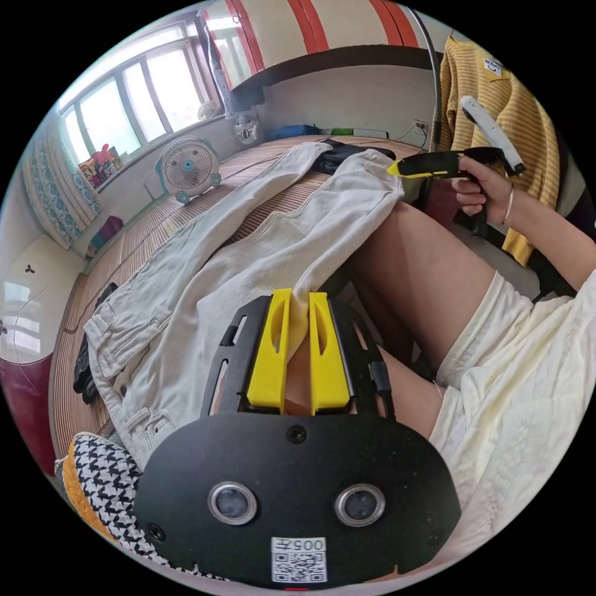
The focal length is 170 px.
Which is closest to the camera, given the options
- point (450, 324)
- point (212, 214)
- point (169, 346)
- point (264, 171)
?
point (450, 324)

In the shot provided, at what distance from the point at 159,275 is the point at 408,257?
0.527 meters

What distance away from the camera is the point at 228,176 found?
809 mm

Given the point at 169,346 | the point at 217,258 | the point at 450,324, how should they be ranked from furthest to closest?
the point at 217,258
the point at 169,346
the point at 450,324

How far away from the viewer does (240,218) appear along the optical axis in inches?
16.56

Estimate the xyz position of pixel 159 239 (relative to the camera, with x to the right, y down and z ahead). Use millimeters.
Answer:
(-561, -244, 524)

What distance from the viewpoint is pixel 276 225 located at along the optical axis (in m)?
0.372

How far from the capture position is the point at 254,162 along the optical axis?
2.838ft

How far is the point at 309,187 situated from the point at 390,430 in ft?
2.017

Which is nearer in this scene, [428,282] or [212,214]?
[428,282]

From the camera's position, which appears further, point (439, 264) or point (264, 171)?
point (264, 171)

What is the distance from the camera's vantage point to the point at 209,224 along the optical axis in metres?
0.438

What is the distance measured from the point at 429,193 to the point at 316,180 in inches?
19.62

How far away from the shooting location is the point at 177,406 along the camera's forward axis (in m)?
0.200

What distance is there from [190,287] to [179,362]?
139 mm

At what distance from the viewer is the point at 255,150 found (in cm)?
121.3

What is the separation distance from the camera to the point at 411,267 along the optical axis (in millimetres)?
227

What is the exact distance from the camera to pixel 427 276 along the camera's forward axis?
0.697 feet

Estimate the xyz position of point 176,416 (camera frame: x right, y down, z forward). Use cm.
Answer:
(-19.0, 17.4, 18.9)

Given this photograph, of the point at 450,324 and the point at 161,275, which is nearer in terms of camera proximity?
the point at 450,324

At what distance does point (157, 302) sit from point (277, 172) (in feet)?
2.157

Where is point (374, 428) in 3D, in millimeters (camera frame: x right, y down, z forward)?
(24, 43, 47)

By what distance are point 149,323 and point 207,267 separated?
171mm
